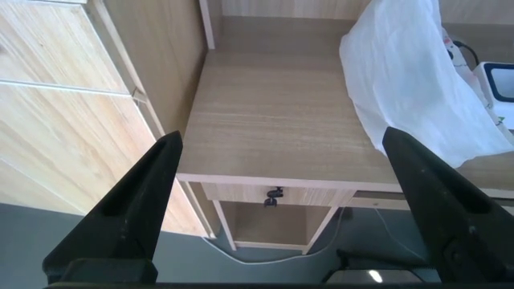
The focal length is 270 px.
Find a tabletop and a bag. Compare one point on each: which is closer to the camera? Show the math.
Tabletop: pixel (273, 120), depth: about 49.0 cm
Bag: pixel (409, 72), depth: about 38.9 cm
Comparison: 38.9 < 49.0
Closer: bag
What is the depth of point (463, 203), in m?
0.089
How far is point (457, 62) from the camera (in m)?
0.493
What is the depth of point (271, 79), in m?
0.556
